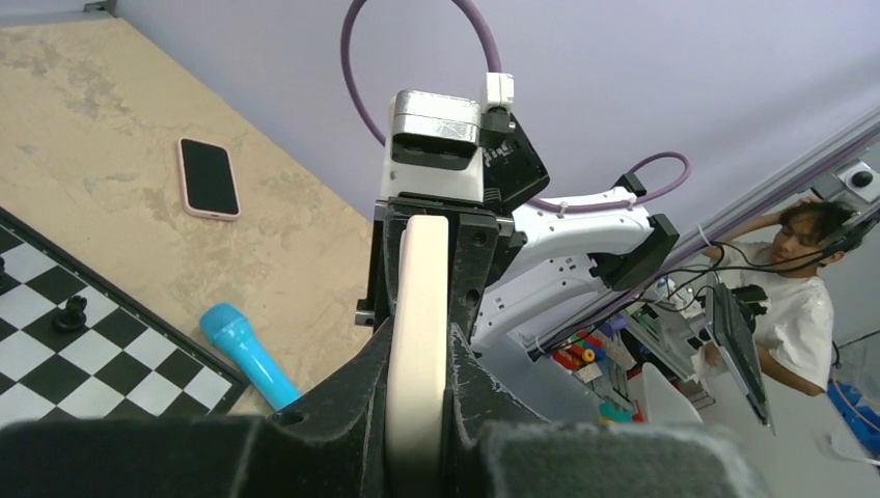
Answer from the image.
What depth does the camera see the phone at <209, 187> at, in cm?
65.9 centimeters.
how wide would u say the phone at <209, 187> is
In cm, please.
7.6 centimeters.
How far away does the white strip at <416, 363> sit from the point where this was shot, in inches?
3.7 inches.
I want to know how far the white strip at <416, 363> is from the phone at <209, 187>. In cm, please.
67.4 centimeters.
